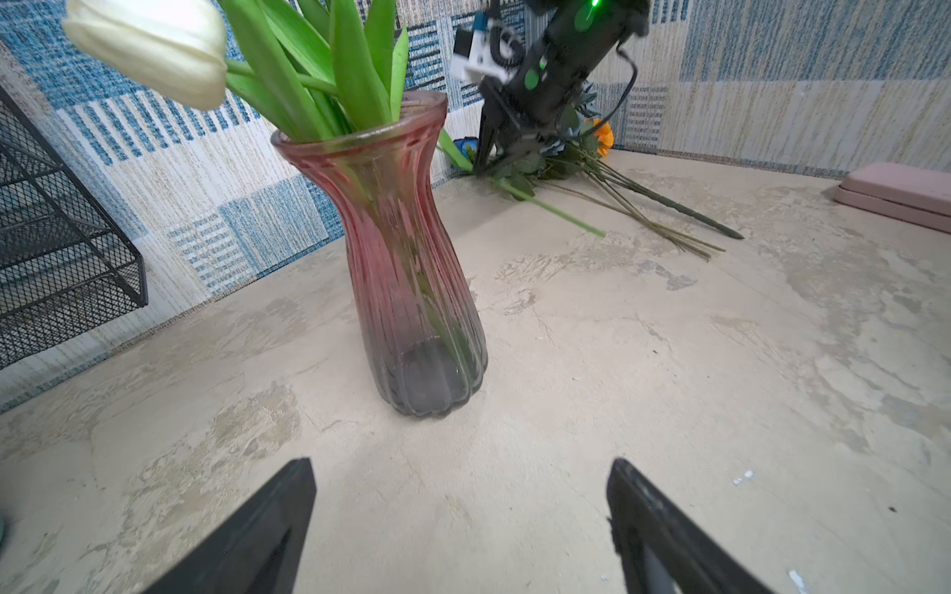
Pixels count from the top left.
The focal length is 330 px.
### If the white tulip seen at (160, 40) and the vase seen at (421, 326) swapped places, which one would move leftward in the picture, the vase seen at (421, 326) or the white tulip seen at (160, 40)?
the vase

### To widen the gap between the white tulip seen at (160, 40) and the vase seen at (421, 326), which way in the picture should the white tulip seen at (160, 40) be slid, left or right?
left

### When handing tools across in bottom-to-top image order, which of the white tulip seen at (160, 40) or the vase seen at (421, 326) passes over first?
the vase

